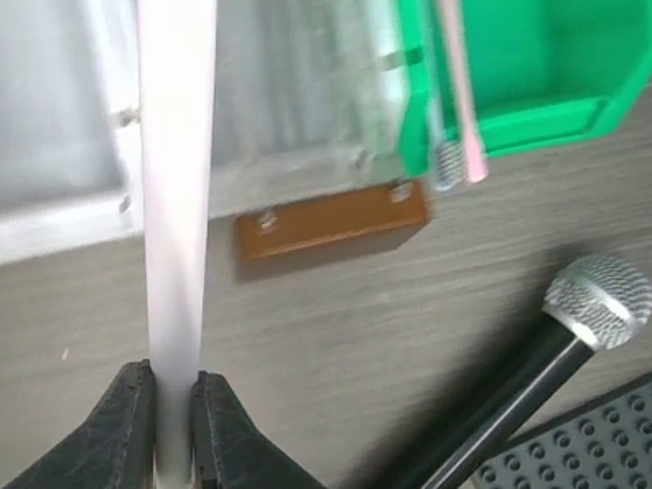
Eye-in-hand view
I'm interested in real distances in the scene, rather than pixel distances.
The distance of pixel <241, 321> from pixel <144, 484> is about 33.2 centimeters.
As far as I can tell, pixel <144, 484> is 8.0 centimeters from the camera.
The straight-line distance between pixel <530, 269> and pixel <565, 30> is 13.1 centimeters.
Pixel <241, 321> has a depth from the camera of 41.0 centimeters.
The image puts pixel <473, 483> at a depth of 45.1 centimeters.
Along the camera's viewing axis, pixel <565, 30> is 40.9 centimeters out.
